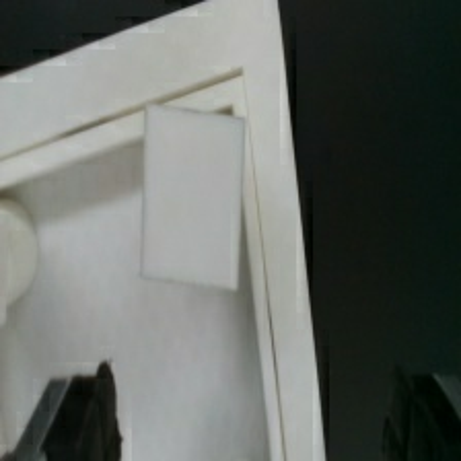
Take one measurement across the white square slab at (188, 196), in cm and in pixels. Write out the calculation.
Actual size ~ 3.0 cm
Opposite edges: (145, 195), (241, 199)
Size in pixels = sqrt((241 - 145)**2 + (199 - 195)**2) = 96 px
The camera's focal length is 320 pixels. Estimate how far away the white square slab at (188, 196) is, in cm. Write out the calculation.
Depth = focal length * actual size / size in pixels = 320 * 3.0 / 96 = 10.0 cm
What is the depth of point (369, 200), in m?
0.194
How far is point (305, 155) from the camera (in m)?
0.191
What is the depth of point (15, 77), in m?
0.156
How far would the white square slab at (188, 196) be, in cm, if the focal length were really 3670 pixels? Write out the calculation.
Depth = focal length * actual size / size in pixels = 3670 * 3.0 / 96 = 114.7 cm
